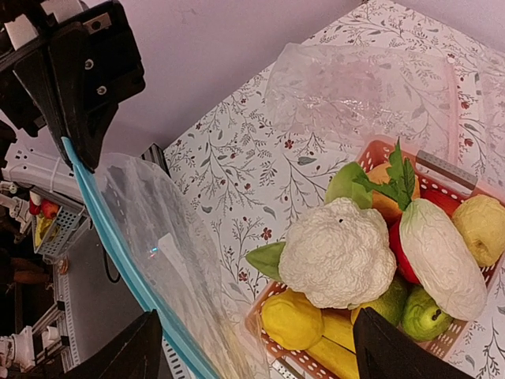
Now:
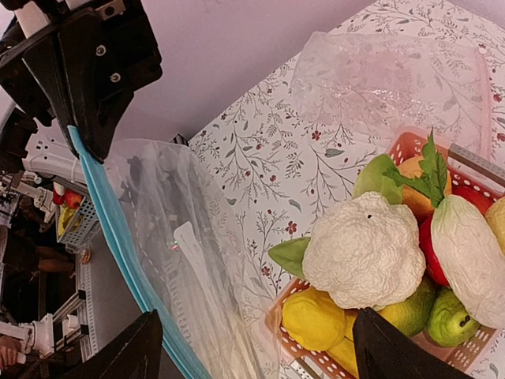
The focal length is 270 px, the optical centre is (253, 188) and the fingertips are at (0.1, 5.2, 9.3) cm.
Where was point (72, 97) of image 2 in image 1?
[64, 110]
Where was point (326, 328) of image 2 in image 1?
[304, 327]
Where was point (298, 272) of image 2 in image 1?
[275, 275]
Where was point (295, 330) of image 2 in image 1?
[274, 331]
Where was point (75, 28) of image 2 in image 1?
[65, 42]
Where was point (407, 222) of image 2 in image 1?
[377, 225]
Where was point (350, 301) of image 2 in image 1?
[326, 300]
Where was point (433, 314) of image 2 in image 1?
[406, 310]
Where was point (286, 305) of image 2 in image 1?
[264, 307]
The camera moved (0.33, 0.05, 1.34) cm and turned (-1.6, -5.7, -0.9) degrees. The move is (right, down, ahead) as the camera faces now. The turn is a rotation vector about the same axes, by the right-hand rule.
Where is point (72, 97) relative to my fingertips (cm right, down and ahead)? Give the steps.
Match in image 1: (64, 110)
Lens distortion: noticeable, but triangulation still works here
Without the rotation = (64, 110) rotated by (1.6, 5.7, 0.9) degrees = (101, 104)
Shift in x = 101 - 72 = 29 px
Pixels from centre = 101 - 253 = -152 px
Depth = (focal length * move right - pixels from centre * move ahead) / shift = (270 * 0.33 - (-152) * 1.34) / 29 = (89.1 - (-203.68)) / 29 = 292.78 / 29 = 10.1 cm
Right of the camera: about -8.5 cm
Down from the camera: about -4.2 cm
Offset = (right, down, depth) - fingertips = (-8.5, -4.2, 10.1) - (0.1, 5.2, 9.3) = (-8.6, -9.4, 0.8) cm
Between the fingers? no
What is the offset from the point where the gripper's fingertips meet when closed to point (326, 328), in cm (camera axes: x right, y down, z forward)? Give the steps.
Match in image 1: (304, 327)
Lens distortion: too large to triangulate
Depth: about 23.3 cm
Right of the camera: about 7.1 cm
Down from the camera: about 13.7 cm
Offset = (right, down, depth) - fingertips = (7.1, 13.7, 23.3) - (0.1, 5.2, 9.3) = (7.0, 8.5, 14.0) cm
Between the fingers? no
